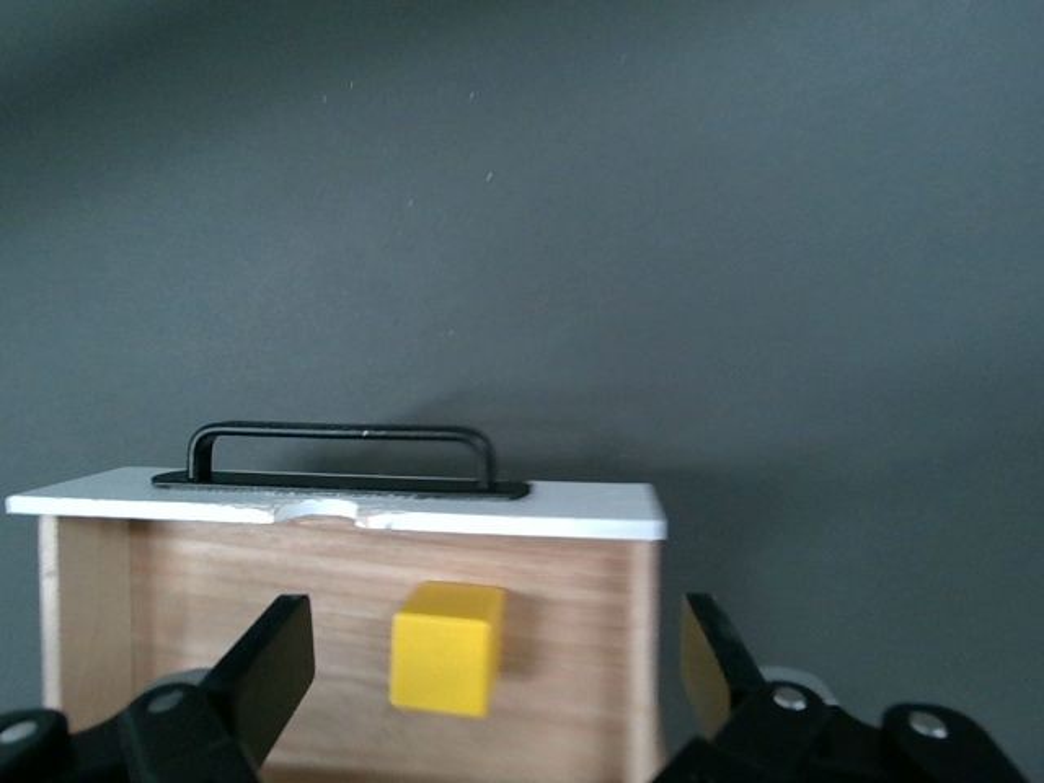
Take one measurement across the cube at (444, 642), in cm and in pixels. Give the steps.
Real size ≈ 6.5 cm
Edge pixels: (438, 712), (451, 582)
Size in pixels = sqrt((451 - 438)^2 + (712 - 582)^2) = 131 px
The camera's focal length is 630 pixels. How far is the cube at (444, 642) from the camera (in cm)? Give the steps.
Depth = focal length * real size / size in pixels = 630 * 6.5 / 131 = 31.3 cm
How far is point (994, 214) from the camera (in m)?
0.414
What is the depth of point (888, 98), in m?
0.412
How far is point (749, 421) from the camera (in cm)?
44.6
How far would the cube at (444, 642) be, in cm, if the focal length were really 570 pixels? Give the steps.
Depth = focal length * real size / size in pixels = 570 * 6.5 / 131 = 28.3 cm
